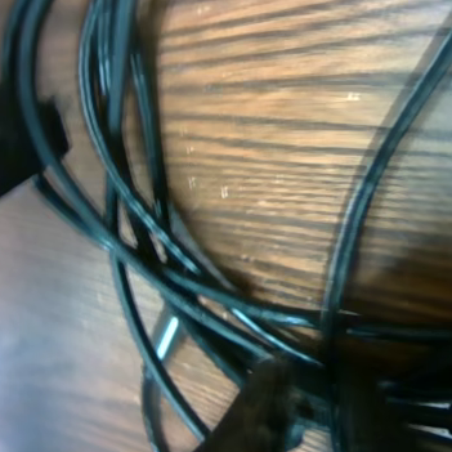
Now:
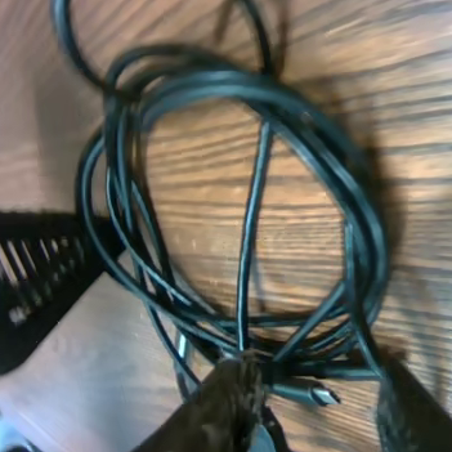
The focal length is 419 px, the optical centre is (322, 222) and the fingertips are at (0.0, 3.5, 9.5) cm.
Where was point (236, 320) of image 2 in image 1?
[288, 313]
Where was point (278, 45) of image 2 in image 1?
out of view
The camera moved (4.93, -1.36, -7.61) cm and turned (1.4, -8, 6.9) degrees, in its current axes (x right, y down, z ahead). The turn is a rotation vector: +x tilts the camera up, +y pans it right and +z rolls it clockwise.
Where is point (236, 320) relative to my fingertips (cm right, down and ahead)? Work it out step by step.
In image 1: (288, 313)
Lens distortion: small
Without the rotation = (288, 313) rotated by (-1.4, 8, -6.9) degrees = (358, 324)
Shift in x = 358 − 236 = 122 px
Pixels from centre = 358 − 322 = 36 px
Depth = (focal length × move right − pixels from centre × move ahead) ÷ shift = (419 × 4.93 − 36 × (-7.61)) ÷ 122 = (2065.67 − (-273.96)) ÷ 122 = 2339.63 ÷ 122 = 19.2 cm
Right of the camera = (x − centre x) × depth ÷ focal length = (236 − 322) × 19.2 ÷ 419 = -3.9 cm
Down from the camera = (y − centre y) × depth ÷ focal length = (320 − 222) × 19.2 ÷ 419 = 4.5 cm
Offset = (right, down, depth) − fingertips = (-3.9, 4.5, 19.2) − (0.0, 3.5, 9.5) = (-3.9, 1.0, 9.7) cm
If I closed now, would that point be between the fingertips? no
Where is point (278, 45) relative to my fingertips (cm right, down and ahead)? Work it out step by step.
In image 1: out of view, so can't triangulate
Depth by eye ≈ 13.2 cm
Right of the camera = (x − centre x) × depth ÷ focal length = (278 − 322) × 13.2 ÷ 419 = -1.4 cm
Down from the camera = (y − centre y) × depth ÷ focal length = (45 − 222) × 13.2 ÷ 419 = -5.6 cm
Offset = (right, down, depth) − fingertips = (-1.4, -5.6, 13.2) − (0.0, 3.5, 9.5) = (-1.4, -9.1, 3.7) cm
If I closed now, would that point be between the fingertips? no
